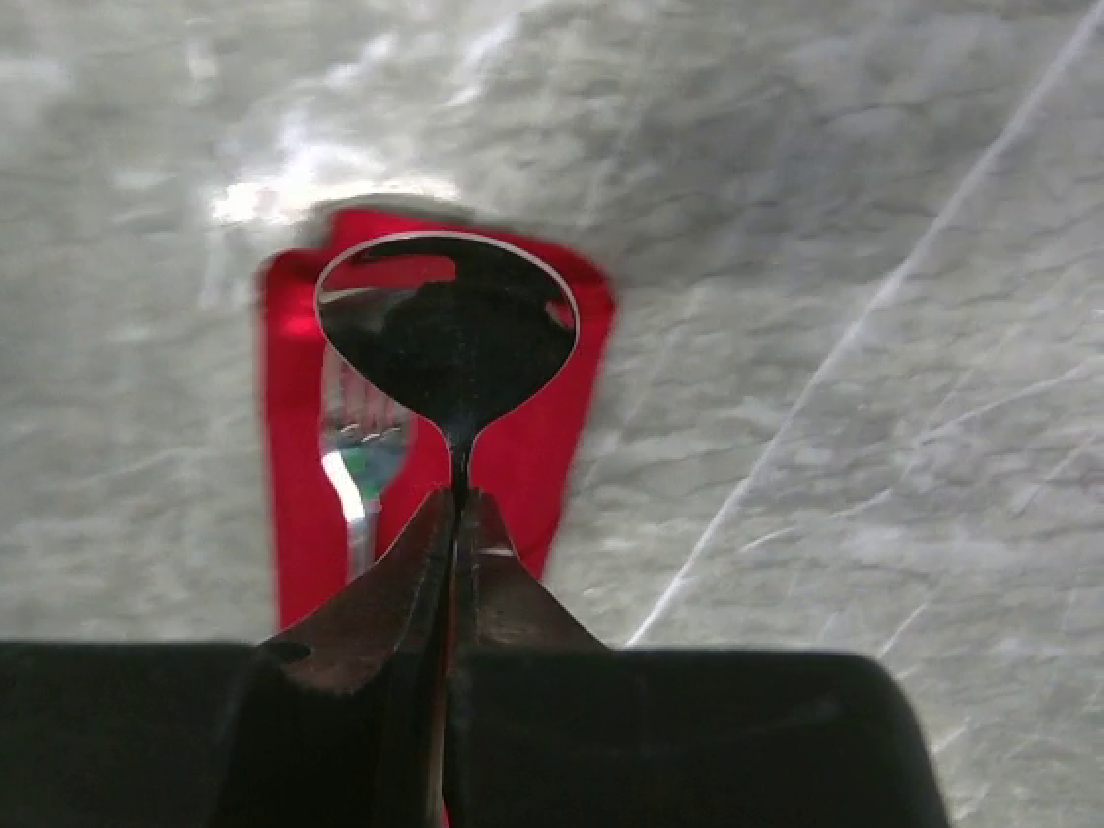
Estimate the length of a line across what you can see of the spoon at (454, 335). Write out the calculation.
True size: about 3.3 cm
Edges: (384, 392), (544, 264)
Size in the image = sqrt((544 - 384)^2 + (392 - 264)^2) = 205 px
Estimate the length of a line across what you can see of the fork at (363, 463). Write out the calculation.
True size: about 2.3 cm
Edges: (322, 463), (403, 463)
Size in the image = 403 - 322 = 81 px
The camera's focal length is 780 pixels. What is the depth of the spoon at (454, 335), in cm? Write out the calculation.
Distance = focal length * true size / size in the image = 780 * 3.3 / 205 = 12.6 cm
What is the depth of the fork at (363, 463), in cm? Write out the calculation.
Distance = focal length * true size / size in the image = 780 * 2.3 / 81 = 22.1 cm
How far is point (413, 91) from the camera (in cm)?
17.2
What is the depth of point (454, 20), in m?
0.163
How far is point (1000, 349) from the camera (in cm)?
19.3
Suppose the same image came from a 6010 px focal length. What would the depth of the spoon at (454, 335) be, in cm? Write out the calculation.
Distance = focal length * true size / size in the image = 6010 * 3.3 / 205 = 96.7 cm
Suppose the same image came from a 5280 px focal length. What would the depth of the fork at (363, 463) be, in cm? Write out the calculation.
Distance = focal length * true size / size in the image = 5280 * 2.3 / 81 = 149.9 cm
